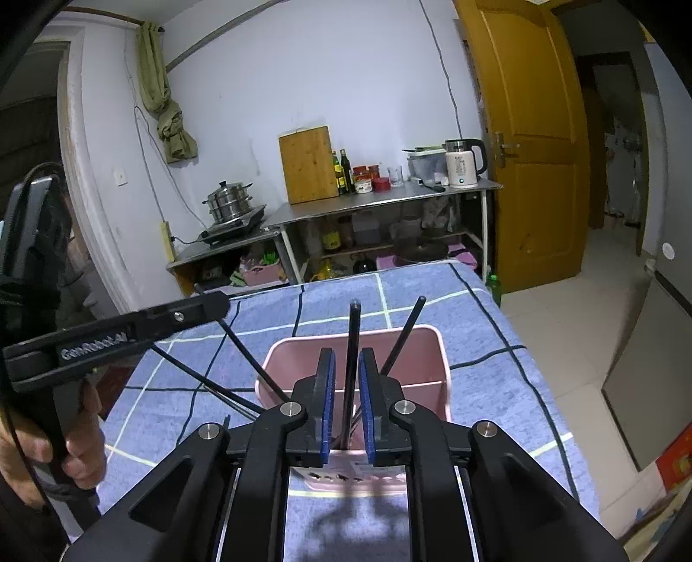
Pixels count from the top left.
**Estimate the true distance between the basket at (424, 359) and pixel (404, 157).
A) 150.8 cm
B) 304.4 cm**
A

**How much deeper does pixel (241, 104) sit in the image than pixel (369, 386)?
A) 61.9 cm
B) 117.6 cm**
B

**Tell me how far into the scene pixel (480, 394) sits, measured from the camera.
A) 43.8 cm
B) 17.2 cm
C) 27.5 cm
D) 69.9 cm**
C

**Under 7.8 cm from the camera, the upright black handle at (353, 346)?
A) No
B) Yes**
A

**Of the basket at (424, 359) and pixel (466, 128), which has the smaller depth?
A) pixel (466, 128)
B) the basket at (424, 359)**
B

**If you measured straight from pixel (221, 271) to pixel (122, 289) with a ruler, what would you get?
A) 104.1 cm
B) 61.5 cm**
B

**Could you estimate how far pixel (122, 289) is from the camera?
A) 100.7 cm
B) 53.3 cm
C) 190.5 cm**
A

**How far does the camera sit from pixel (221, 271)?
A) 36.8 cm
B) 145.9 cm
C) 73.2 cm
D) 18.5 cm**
B

